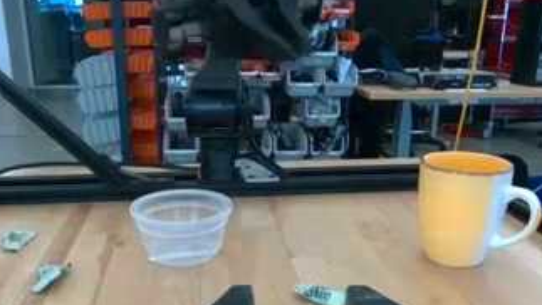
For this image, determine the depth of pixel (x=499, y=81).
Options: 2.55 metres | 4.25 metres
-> 2.55 metres
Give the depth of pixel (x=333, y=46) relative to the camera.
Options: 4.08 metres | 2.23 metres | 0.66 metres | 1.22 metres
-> 2.23 metres
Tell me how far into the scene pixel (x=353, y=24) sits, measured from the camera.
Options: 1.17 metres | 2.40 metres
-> 2.40 metres
